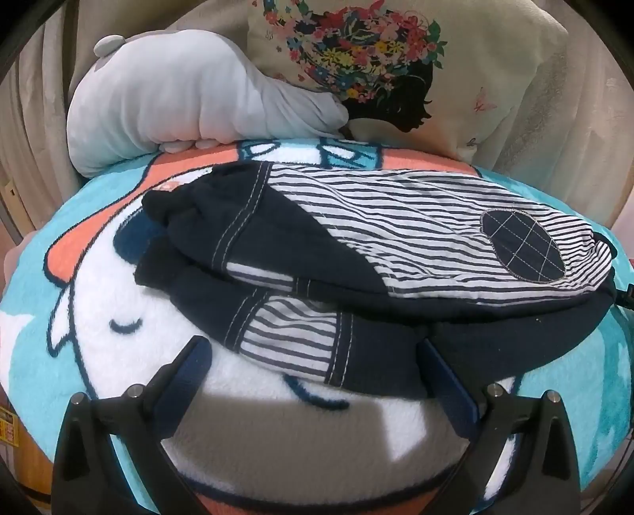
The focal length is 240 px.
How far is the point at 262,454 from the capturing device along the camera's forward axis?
7.8 cm

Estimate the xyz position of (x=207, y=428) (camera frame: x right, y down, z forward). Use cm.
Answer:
(-4.8, 7.2, 8.3)

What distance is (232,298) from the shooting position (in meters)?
0.113

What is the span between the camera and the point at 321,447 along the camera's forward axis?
0.082 m

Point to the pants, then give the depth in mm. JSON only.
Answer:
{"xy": [356, 246], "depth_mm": 134}

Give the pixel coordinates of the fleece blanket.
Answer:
(79, 337)

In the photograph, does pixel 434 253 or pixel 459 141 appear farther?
pixel 459 141

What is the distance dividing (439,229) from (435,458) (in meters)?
0.139

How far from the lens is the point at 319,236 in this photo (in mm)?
131

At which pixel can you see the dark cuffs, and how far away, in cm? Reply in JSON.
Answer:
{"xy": [174, 206], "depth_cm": 13.8}

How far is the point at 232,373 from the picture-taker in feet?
0.337

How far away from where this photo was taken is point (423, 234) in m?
0.146

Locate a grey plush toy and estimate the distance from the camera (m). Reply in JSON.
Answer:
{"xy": [178, 103], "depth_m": 0.194}

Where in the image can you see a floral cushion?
[377, 59]

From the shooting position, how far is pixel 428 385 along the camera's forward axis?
91mm

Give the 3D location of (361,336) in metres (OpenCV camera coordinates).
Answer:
(0.021, 0.031, 0.104)

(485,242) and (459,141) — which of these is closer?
(485,242)

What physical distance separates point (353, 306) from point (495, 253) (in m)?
0.119

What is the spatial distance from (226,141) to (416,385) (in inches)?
12.22

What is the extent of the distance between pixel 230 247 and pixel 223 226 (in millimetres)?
16

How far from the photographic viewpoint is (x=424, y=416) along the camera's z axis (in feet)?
0.292

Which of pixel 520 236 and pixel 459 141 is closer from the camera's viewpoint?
pixel 520 236
